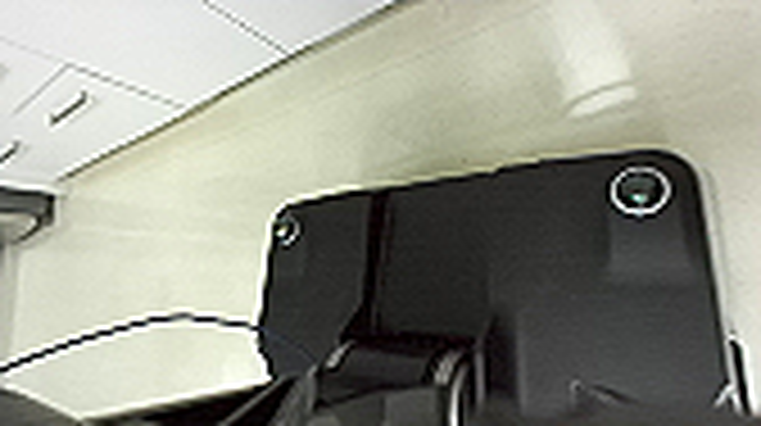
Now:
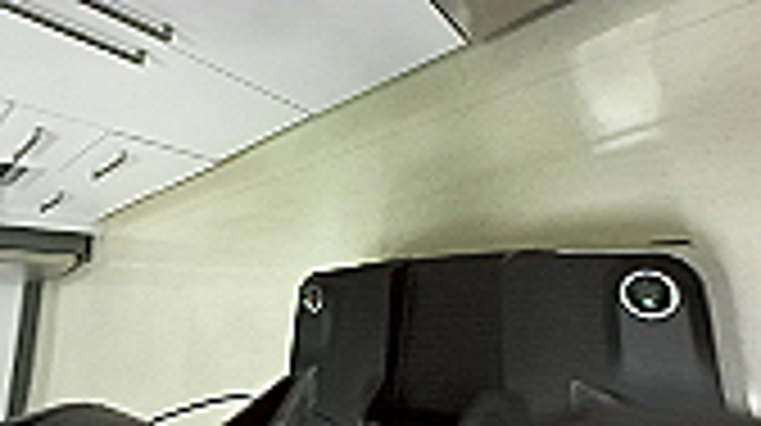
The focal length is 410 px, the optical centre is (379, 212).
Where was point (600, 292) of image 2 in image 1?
[589, 193]
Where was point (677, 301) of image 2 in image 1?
[668, 194]
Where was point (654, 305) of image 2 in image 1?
[644, 201]
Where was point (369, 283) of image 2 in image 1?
[346, 211]
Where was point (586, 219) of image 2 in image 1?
[571, 151]
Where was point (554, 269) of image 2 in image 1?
[542, 176]
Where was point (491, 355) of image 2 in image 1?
[474, 272]
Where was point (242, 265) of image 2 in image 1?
[214, 218]
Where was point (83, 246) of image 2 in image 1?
[44, 207]
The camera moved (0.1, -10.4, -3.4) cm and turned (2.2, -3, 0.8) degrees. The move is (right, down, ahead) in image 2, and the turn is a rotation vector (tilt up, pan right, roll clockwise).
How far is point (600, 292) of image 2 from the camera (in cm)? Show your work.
In image 1: (589, 193)
Lens distortion: small
With the camera's turn undone = (589, 193) rotated by (-2.2, 3, -0.8) degrees = (616, 205)
Parallax in y = 205 - 292 = -87 px
Pixels from centre = 205 - 212 = -7 px
Depth = (focal length * move down - pixels from centre * move ahead) / parallax = (410 * (-10.4) - (-7) * (-3.4)) / (-87) = (-4264 - 23.8) / (-87) = -4287.8 / (-87) = 49.3 cm
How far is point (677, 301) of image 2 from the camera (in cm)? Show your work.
In image 1: (668, 194)
Lens distortion: small
With the camera's turn undone = (668, 194) rotated by (-2.2, 3, -0.8) degrees = (701, 205)
Parallax in y = 205 - 301 = -96 px
Pixels from centre = 205 - 212 = -7 px
Depth = (focal length * move down - pixels from centre * move ahead) / parallax = (410 * (-10.4) - (-7) * (-3.4)) / (-96) = (-4264 - 23.8) / (-96) = -4287.8 / (-96) = 44.7 cm
